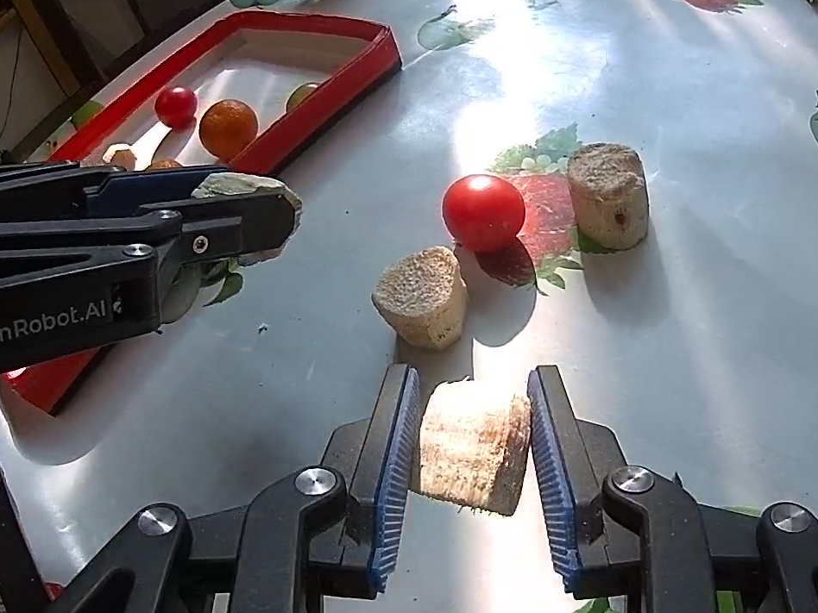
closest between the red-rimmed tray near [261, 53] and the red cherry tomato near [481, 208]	the red cherry tomato
